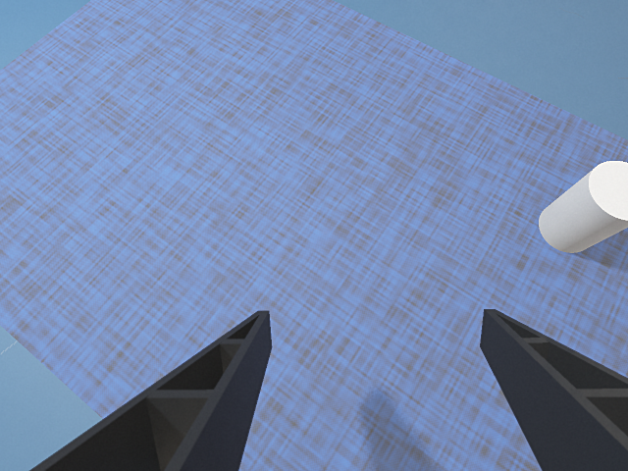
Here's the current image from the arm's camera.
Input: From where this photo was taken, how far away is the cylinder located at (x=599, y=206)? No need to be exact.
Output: 0.15 m.
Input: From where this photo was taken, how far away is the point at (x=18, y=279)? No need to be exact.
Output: 0.20 m.
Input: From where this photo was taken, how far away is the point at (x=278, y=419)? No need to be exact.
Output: 0.17 m.
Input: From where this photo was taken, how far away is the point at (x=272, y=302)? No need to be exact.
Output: 0.19 m.
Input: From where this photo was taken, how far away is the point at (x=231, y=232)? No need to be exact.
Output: 0.20 m.
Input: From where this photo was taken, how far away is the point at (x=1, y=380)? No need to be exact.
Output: 0.19 m.
